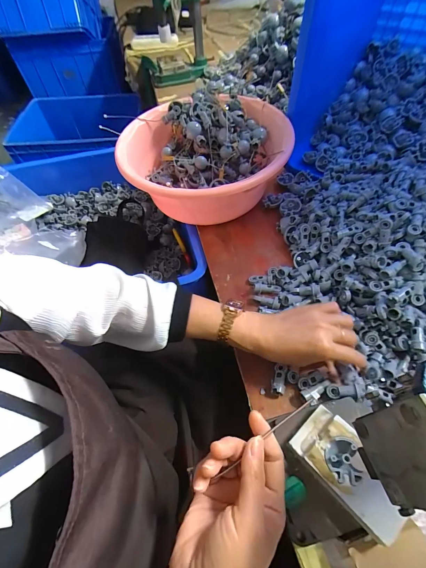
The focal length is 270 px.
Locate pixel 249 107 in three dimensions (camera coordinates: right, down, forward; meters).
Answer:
(0.082, -0.394, 0.609)

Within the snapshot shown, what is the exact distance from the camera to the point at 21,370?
0.20 m

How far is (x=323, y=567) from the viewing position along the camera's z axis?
27.0 cm

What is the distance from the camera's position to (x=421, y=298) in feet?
1.23

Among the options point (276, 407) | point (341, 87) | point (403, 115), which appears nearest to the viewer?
point (276, 407)

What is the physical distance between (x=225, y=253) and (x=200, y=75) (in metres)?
1.01

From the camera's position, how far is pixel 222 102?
61.9 centimetres

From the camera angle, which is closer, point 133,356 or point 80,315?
point 80,315

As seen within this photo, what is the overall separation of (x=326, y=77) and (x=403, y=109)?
19.0 cm

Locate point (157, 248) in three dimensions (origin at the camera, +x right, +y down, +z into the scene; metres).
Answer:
(-0.139, -0.088, 0.683)

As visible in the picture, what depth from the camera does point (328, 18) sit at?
511 millimetres

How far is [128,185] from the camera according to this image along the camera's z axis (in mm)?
832

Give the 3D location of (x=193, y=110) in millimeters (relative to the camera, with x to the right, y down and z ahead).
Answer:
(-41, -368, 578)

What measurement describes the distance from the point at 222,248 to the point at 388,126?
1.578 ft

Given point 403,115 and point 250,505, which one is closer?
point 250,505

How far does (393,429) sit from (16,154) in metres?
1.74

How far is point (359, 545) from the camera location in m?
0.26

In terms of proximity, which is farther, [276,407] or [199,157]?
[199,157]

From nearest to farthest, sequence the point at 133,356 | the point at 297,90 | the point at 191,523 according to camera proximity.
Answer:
the point at 191,523, the point at 133,356, the point at 297,90

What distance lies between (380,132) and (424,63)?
23.6 centimetres

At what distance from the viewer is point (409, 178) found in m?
0.47

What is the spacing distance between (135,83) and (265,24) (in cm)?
84.7

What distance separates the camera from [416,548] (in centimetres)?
25.0
